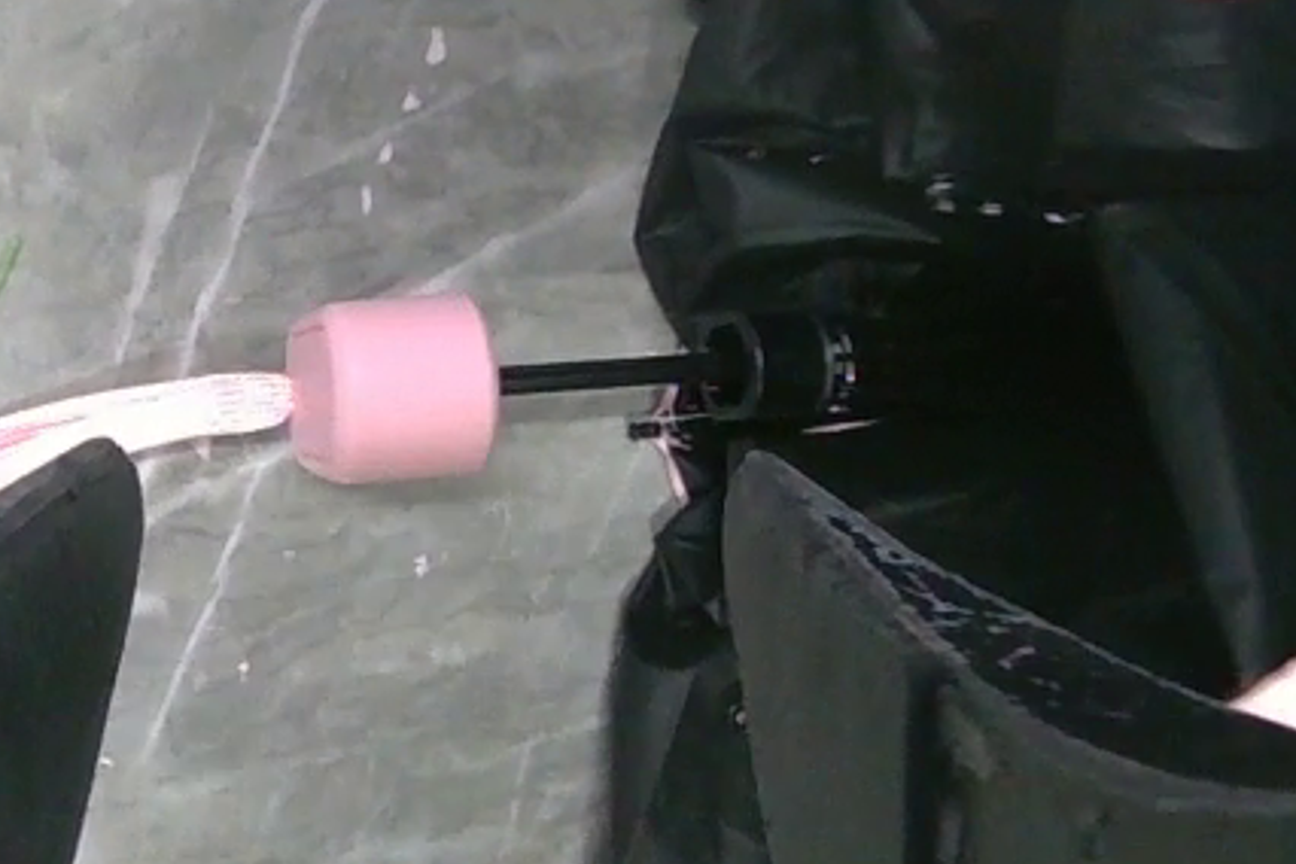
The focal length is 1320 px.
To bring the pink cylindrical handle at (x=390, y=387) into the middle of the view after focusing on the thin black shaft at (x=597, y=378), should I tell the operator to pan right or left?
left
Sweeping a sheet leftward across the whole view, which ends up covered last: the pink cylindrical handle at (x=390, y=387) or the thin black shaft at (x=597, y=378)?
the pink cylindrical handle
